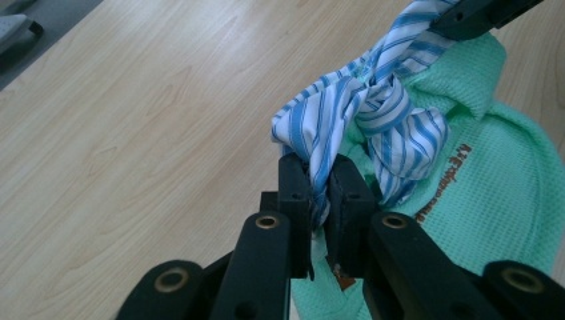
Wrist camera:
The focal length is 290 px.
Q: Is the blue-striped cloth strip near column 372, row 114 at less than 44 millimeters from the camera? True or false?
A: false
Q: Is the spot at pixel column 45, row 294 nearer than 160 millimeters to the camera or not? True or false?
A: false
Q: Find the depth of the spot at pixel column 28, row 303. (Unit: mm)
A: In camera coordinates, the spot at pixel column 28, row 303 has a depth of 203 millimeters.
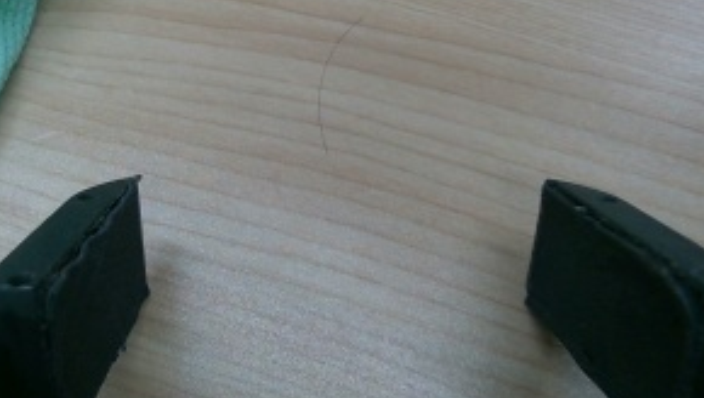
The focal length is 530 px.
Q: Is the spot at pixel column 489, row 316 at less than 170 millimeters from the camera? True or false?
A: true
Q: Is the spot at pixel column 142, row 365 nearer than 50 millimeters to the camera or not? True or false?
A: false
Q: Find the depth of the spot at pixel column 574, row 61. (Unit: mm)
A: In camera coordinates, the spot at pixel column 574, row 61 has a depth of 135 millimeters.
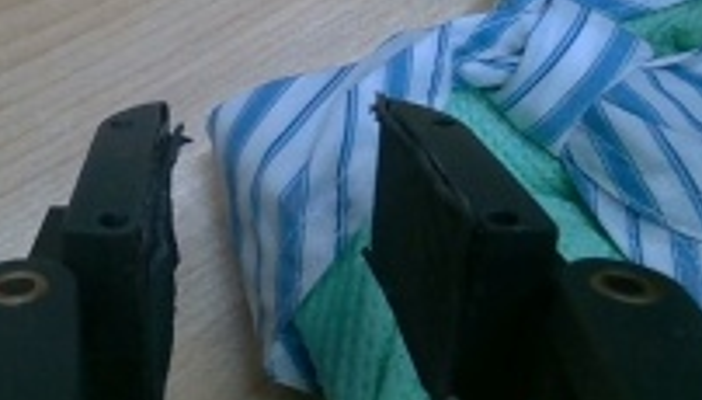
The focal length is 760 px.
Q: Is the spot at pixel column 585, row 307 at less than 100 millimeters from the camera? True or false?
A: true
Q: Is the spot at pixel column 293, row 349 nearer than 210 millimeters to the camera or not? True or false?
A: true
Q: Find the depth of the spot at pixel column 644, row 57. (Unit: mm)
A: In camera coordinates, the spot at pixel column 644, row 57 has a depth of 142 millimeters.
